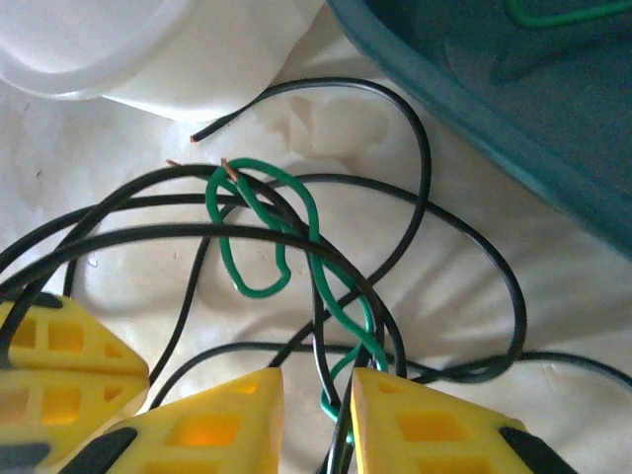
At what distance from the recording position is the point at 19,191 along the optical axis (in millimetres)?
198

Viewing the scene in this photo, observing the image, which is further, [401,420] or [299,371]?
[299,371]

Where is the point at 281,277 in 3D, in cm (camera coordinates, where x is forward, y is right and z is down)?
(13.9, -1.2, 1.3)

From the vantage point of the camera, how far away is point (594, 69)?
4.42 inches

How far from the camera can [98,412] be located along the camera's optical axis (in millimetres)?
110

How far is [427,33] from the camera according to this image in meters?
0.126

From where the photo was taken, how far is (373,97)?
0.450 feet

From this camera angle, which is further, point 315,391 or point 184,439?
point 315,391

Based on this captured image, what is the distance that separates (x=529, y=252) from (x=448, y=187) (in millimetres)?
32

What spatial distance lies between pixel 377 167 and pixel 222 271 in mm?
73

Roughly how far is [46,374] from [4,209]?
0.140m

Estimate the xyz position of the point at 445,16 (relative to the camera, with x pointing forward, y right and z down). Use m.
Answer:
(0.125, 0.042, -0.073)

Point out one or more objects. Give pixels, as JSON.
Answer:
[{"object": "green cable", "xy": [257, 291]}]

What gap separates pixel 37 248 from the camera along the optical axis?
19.2cm

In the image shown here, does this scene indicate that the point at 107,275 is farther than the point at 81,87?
Yes

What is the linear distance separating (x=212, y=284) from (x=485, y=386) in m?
0.106

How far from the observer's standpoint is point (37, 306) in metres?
0.117

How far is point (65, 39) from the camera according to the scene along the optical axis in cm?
16.9
